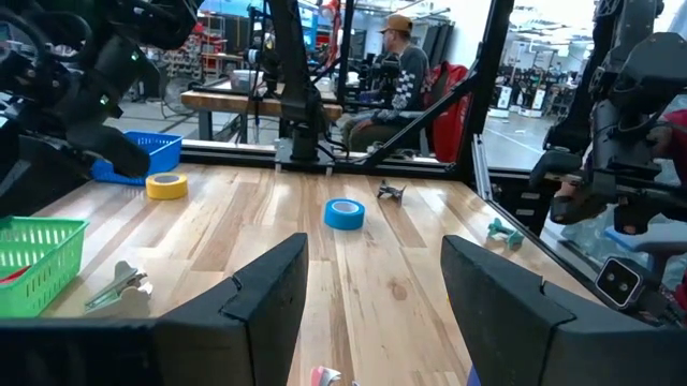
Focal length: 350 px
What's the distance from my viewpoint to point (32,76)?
28.2 cm.
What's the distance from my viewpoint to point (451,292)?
9.9 cm.
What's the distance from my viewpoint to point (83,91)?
31.0 cm.
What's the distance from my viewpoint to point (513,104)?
377.1 cm.
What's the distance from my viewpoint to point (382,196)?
67.6 cm.
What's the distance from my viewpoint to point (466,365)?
31.6 cm.
